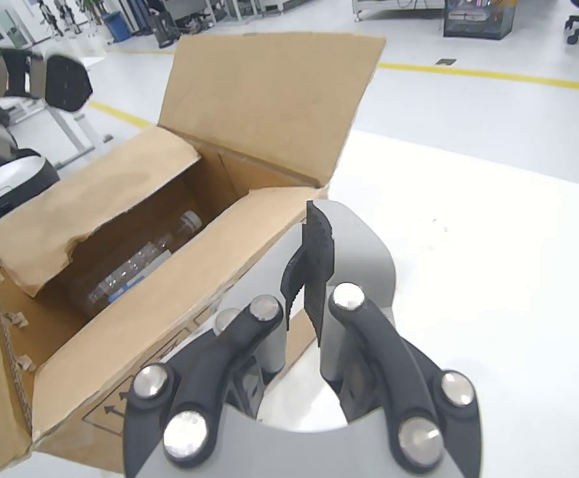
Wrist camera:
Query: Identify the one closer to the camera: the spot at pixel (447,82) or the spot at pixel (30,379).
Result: the spot at pixel (30,379)
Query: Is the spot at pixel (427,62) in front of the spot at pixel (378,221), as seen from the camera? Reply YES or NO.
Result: NO
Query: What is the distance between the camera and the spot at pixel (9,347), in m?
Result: about 0.208 meters
